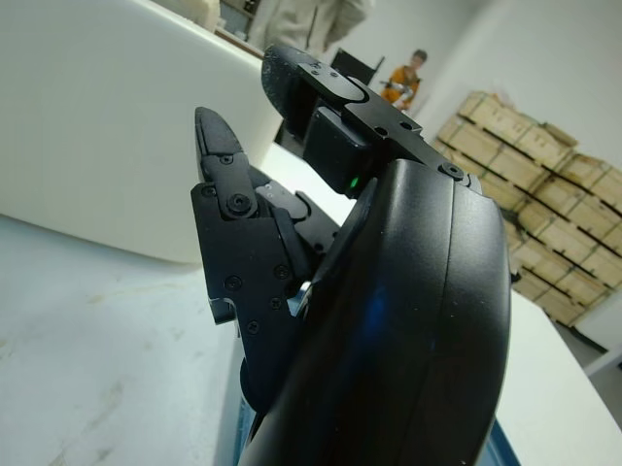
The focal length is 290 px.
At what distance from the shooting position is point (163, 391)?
16.1 centimetres

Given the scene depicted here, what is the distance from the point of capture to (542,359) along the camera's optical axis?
0.431 metres

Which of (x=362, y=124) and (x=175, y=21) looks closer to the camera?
(x=362, y=124)

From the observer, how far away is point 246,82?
0.163 meters

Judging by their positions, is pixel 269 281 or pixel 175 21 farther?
pixel 175 21

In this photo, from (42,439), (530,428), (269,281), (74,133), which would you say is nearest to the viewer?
(269,281)

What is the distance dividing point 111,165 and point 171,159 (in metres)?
0.037

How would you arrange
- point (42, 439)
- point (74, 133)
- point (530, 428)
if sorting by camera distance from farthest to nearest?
point (530, 428)
point (74, 133)
point (42, 439)

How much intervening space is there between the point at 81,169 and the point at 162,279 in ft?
0.295

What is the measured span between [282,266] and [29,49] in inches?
7.00

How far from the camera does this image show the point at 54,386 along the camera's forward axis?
139 mm

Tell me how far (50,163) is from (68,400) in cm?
13.4

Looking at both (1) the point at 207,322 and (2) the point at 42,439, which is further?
(1) the point at 207,322

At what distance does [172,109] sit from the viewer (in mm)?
168

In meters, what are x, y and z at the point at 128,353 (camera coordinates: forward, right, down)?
(0.167, -0.098, 0.072)

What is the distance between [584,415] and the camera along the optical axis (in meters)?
0.364

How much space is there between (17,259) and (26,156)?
0.063m

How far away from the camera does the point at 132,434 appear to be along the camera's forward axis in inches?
5.50

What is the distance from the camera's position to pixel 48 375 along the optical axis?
0.462 feet

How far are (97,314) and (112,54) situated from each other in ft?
0.480

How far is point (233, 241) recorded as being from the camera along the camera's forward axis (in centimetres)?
7.7

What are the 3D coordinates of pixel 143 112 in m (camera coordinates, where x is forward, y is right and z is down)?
(0.167, -0.090, -0.066)

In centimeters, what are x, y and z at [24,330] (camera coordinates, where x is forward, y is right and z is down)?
(15.0, -14.5, 5.4)
